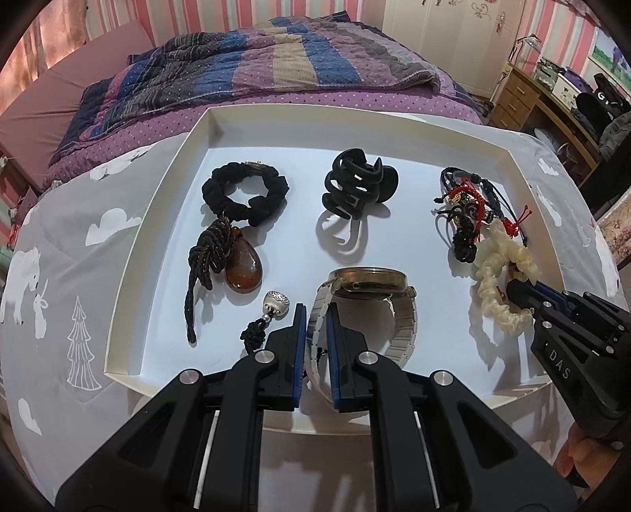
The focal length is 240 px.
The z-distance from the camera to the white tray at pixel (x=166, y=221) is 0.156m.
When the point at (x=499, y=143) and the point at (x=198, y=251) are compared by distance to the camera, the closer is the point at (x=198, y=251).
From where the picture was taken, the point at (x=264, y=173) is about 0.174m away.
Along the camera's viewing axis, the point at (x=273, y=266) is 0.157m out.
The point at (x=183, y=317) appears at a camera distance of 0.138m.
